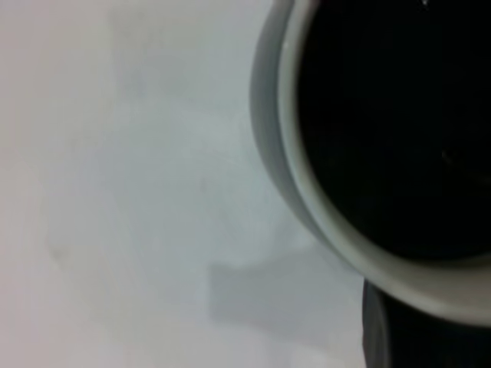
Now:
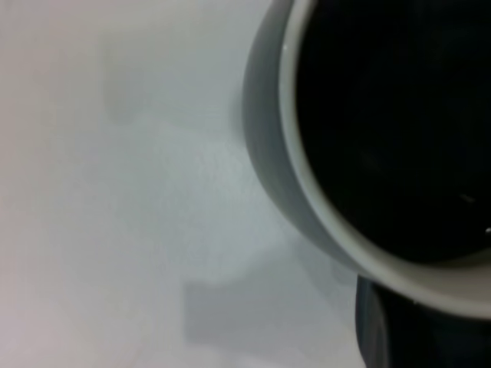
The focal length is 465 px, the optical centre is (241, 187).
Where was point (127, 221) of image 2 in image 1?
out of view
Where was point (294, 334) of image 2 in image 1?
[122, 16]
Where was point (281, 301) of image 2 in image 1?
out of view
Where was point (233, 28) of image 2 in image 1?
out of view
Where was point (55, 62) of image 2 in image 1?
out of view
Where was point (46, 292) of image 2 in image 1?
out of view
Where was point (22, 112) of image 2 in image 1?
out of view
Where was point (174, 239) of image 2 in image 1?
out of view
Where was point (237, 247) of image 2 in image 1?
out of view
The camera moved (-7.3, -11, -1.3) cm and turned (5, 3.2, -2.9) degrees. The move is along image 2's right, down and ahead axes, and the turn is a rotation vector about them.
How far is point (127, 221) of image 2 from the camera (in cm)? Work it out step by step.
Same point in image 1: out of view, so can't triangulate
Depth ≈ 18.5 cm
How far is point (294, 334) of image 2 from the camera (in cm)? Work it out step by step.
Same point in image 1: (122, 16)
Lens distortion: small
With the camera's turn undone = (122, 16) rotated by (-5, -3.2, 2.9) degrees = (105, 52)
Disparity in y = 52 − 334 = -282 px
Pixels from centre = 52 − 187 = -135 px
Depth = (focal length × move down − pixels from centre × move ahead) / disparity = (465 × (-11) − (-135) × (-1.3)) / (-282) = (-5115 − 175.5) / (-282) = -5290.5 / (-282) = 18.8 cm
